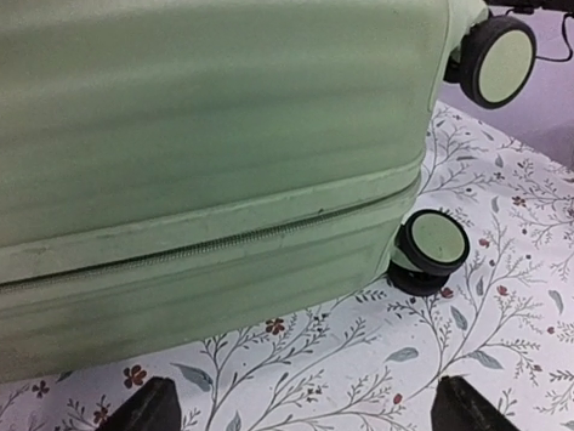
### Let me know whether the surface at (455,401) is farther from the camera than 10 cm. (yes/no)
no

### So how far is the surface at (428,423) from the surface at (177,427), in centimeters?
Close to 20.3 cm.

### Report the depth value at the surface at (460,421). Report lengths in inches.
Close to 3.1 in.

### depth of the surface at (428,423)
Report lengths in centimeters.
Somewhere near 23.9 cm.

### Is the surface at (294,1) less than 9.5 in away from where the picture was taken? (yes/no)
yes

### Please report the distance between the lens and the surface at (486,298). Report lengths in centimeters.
Maybe 31.7 cm.

